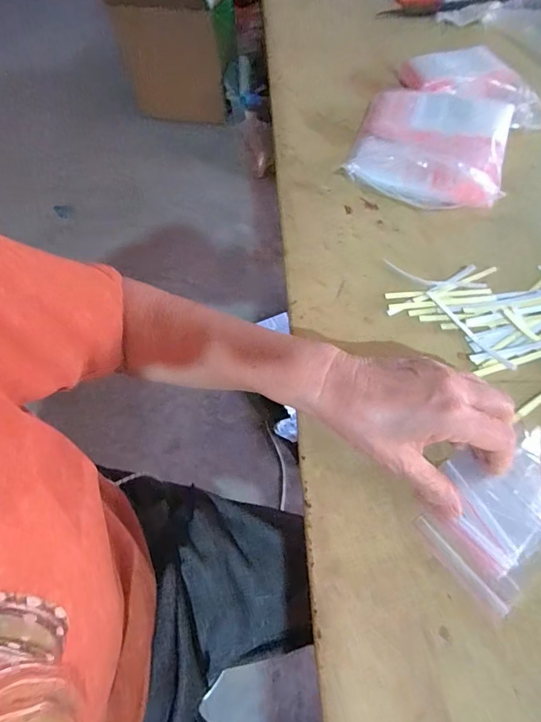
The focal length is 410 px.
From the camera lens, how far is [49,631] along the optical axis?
22.1 centimetres

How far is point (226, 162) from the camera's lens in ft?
5.17

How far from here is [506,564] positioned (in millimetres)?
267

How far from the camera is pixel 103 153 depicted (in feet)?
5.72

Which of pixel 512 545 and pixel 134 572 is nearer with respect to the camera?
pixel 512 545

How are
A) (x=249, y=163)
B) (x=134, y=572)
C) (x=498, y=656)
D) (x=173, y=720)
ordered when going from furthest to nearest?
(x=249, y=163)
(x=173, y=720)
(x=134, y=572)
(x=498, y=656)

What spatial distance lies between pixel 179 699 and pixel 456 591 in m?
0.27

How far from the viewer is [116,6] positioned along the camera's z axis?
145.9cm

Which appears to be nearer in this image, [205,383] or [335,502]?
[335,502]

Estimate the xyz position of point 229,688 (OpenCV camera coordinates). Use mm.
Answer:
(-83, 667, 841)

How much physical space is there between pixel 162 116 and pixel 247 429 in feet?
4.82

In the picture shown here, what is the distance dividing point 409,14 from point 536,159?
387 millimetres

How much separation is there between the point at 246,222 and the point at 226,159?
0.29 meters

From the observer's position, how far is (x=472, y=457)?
30.2 centimetres

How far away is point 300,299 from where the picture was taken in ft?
1.24

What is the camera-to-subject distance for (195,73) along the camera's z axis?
1663 mm

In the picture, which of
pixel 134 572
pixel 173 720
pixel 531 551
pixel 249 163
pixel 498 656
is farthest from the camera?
pixel 249 163

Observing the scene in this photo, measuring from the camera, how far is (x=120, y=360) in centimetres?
34.1

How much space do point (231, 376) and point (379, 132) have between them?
0.37 metres

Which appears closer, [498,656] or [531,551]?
[498,656]

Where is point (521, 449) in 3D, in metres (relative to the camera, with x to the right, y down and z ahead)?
(0.187, 0.066, 0.302)

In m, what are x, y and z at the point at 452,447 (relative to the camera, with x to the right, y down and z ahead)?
(0.138, 0.065, 0.307)

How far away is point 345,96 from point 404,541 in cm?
55.2
